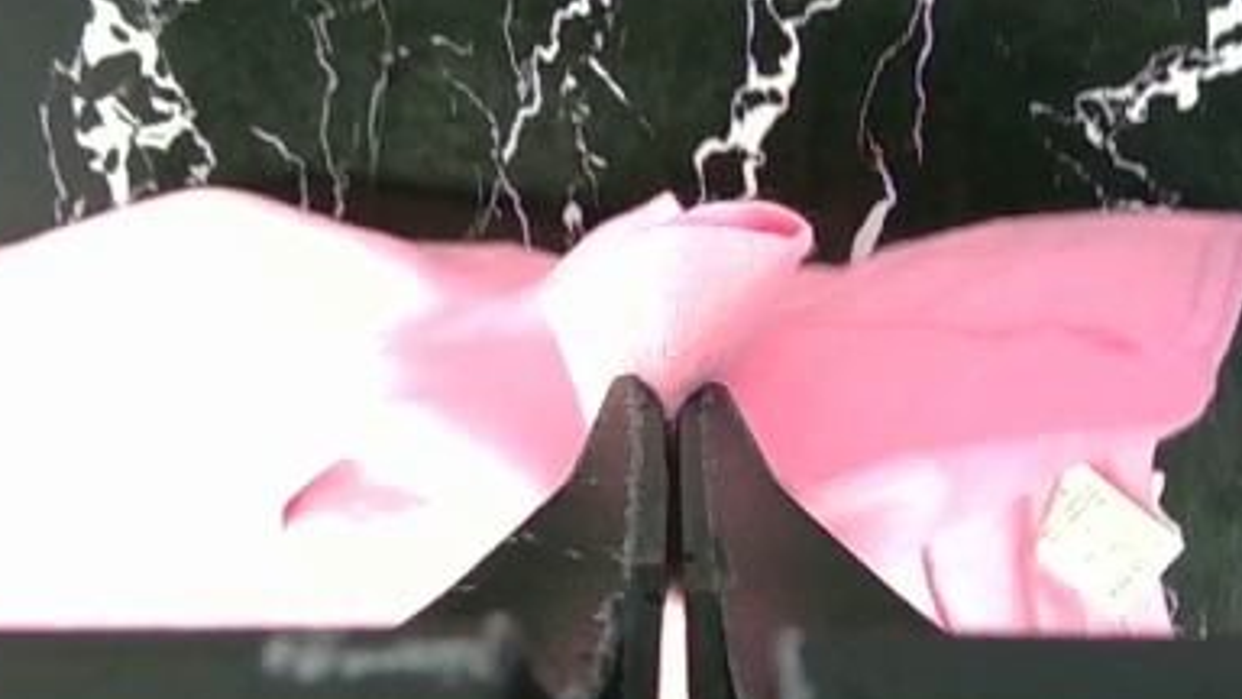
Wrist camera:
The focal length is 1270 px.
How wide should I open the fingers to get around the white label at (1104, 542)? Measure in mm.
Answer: 40 millimetres
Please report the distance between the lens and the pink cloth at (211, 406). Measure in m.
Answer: 0.411 metres
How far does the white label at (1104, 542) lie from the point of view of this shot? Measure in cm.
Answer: 37.9 centimetres
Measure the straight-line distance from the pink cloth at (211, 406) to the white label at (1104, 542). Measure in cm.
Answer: 28.4 centimetres
